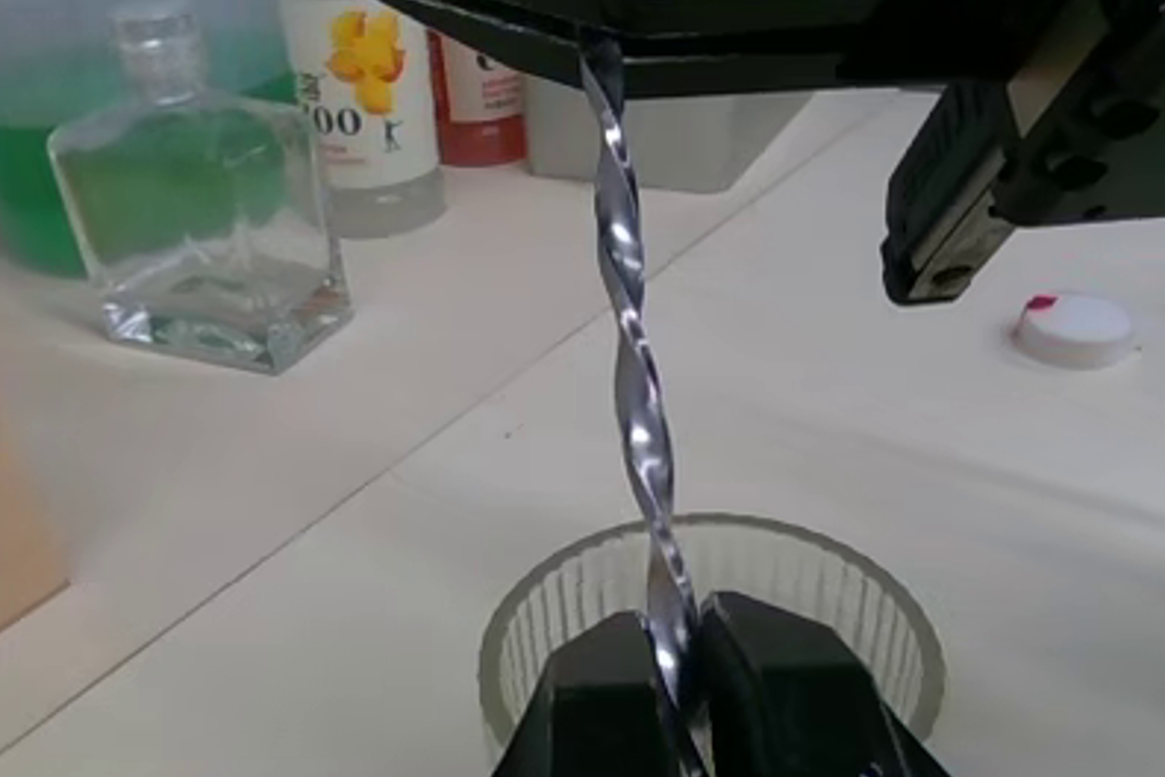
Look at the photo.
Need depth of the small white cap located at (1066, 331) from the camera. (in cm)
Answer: 40.1
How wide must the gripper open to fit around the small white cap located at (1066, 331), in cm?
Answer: 3.9
